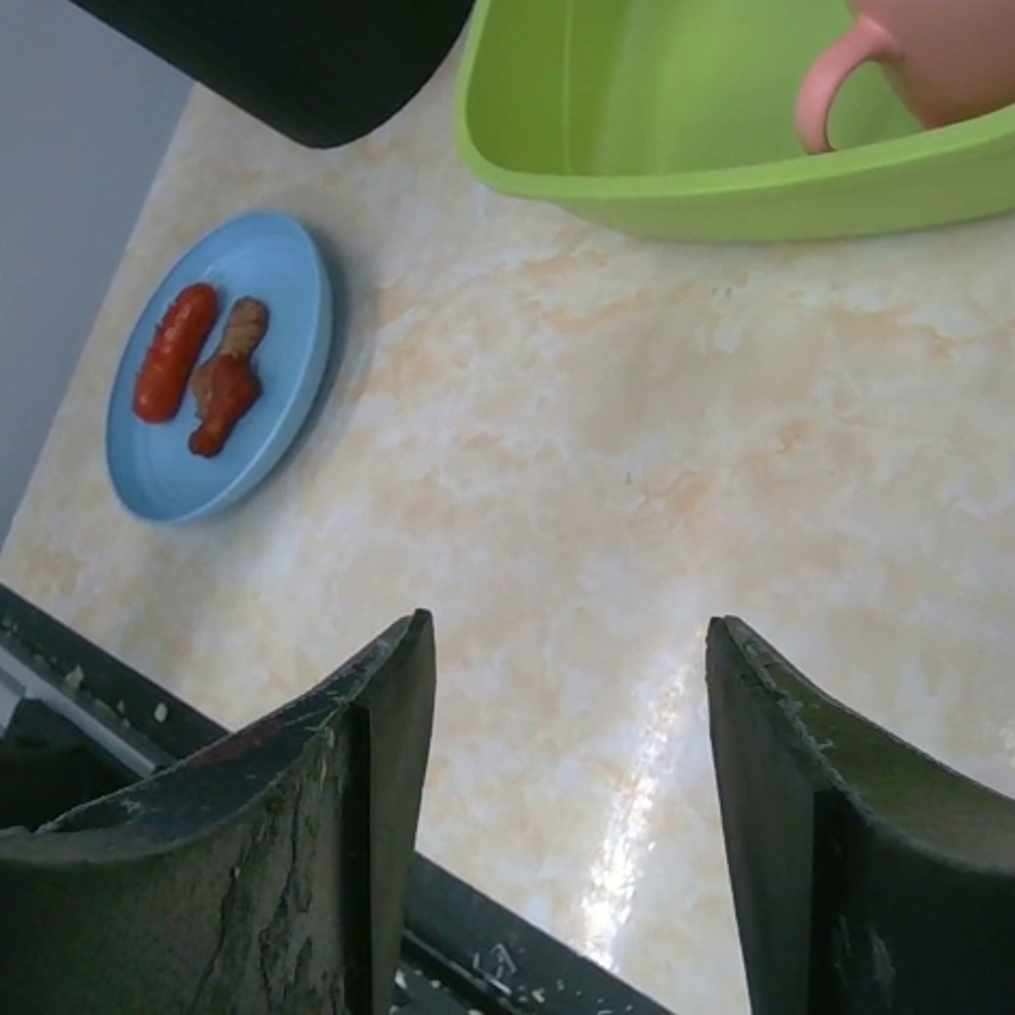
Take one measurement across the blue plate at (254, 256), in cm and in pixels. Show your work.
Real size ~ 19.5 cm
Edges: (148, 518), (296, 222)
Size in pixels = sqrt((296 - 148)**2 + (518 - 222)**2) = 331 px
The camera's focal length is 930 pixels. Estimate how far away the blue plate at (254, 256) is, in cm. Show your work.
Depth = focal length * real size / size in pixels = 930 * 19.5 / 331 = 54.8 cm
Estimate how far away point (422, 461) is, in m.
0.46
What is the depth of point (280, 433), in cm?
49.1
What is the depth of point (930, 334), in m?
0.34
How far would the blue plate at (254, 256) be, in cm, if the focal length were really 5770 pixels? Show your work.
Depth = focal length * real size / size in pixels = 5770 * 19.5 / 331 = 339.9 cm
